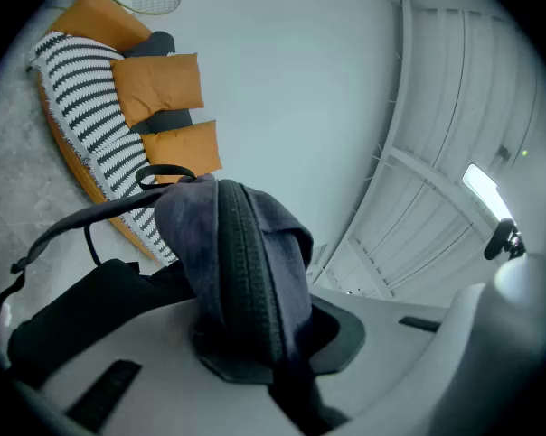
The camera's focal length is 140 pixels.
What is the depth value of the point at (278, 134)?
1.11 m
From this vantage point, how far off is the point at (297, 117)?
1.03 m
Tell me the distance from the camera to the point at (384, 126).
1.28 m
2 m: is the point at (351, 227) farther than that from the camera? (Y/N)
Y
